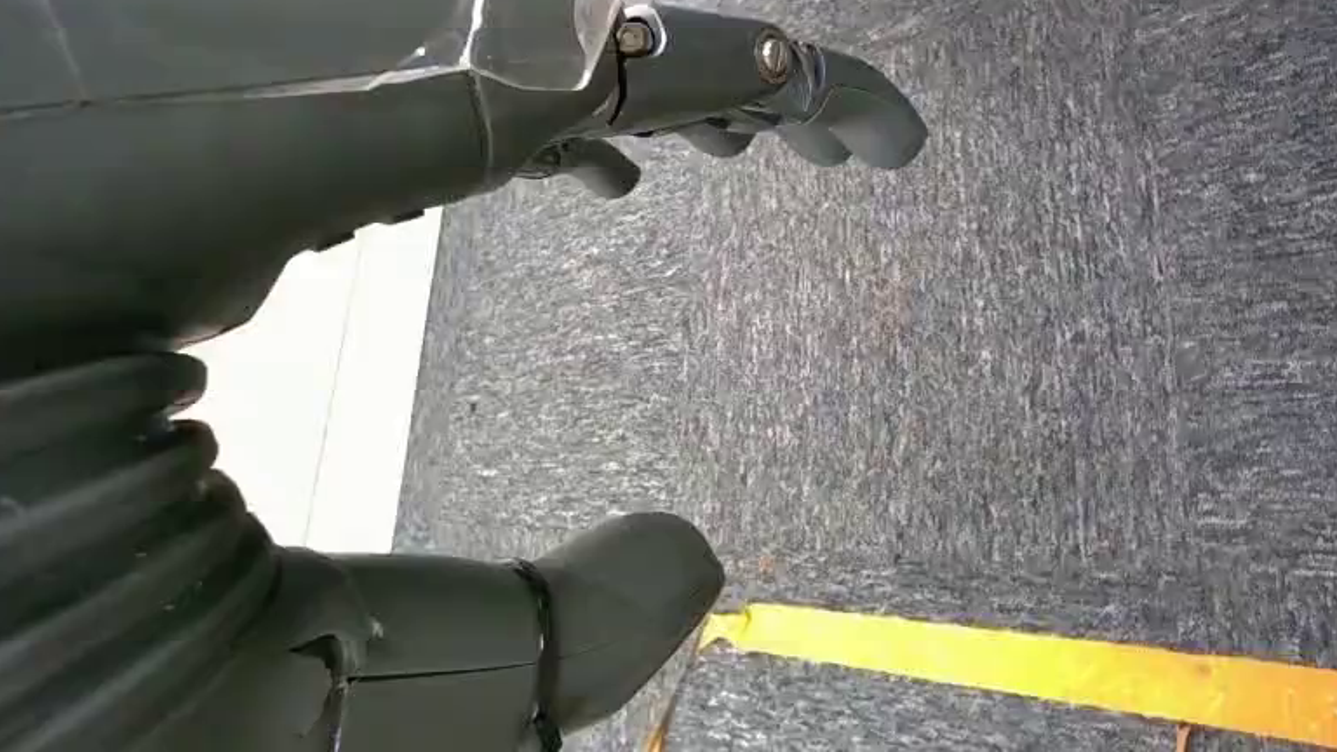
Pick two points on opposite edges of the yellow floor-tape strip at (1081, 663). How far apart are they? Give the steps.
Real size ≈ 4.4 cm
Endpoints: (1076, 704), (1084, 640)
Size in the image = √((1084 - 1076)² + (704 - 640)²) = 64 px
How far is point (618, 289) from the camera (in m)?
0.92
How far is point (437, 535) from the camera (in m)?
1.07
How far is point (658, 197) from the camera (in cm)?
90.3
